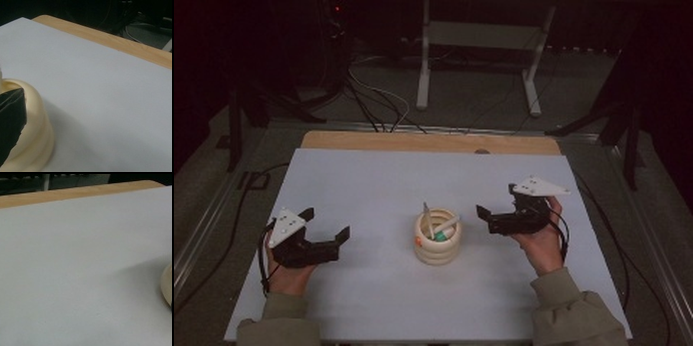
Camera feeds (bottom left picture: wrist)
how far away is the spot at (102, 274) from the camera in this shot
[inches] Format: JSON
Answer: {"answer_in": 11.5}
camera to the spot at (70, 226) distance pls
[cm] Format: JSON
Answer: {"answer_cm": 37.5}
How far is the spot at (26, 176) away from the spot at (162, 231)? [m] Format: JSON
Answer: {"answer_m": 1.967}
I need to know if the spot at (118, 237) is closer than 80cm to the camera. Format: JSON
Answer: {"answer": true}
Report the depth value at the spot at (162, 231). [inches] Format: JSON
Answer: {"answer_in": 16.6}
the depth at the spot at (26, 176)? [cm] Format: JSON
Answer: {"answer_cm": 209.0}
